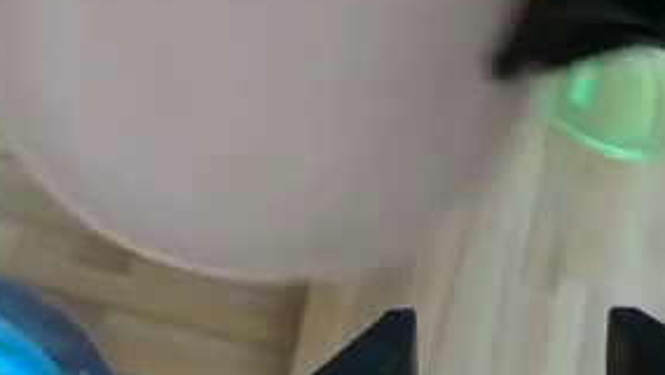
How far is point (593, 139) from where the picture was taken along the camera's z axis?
497mm

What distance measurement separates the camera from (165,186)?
10.44 inches

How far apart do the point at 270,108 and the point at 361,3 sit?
0.06 meters

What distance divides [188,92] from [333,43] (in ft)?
0.19

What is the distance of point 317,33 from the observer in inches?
11.52

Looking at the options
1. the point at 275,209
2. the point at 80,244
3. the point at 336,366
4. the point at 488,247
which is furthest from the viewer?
the point at 488,247

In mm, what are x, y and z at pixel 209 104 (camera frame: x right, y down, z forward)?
(-42, -29, 279)

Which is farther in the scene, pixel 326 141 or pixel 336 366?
pixel 326 141

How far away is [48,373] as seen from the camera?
13.20 inches

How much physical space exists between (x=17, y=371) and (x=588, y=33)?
10.37 inches

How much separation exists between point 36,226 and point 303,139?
145mm

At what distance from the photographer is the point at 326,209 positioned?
274 millimetres

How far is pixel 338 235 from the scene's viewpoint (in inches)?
10.56

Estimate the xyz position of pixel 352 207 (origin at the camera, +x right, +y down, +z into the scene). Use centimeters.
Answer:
(0.8, 0.7, 27.5)

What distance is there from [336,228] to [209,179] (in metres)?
0.05

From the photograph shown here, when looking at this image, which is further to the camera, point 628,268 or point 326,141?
point 628,268

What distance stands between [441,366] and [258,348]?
0.327 ft

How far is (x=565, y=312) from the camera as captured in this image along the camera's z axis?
441 mm

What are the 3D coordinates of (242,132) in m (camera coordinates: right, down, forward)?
(-0.031, -0.019, 0.279)

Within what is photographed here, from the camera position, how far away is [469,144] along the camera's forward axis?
282 mm

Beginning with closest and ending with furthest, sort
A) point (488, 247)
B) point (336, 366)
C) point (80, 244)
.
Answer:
point (336, 366) → point (80, 244) → point (488, 247)

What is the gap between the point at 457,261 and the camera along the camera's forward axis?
0.43m
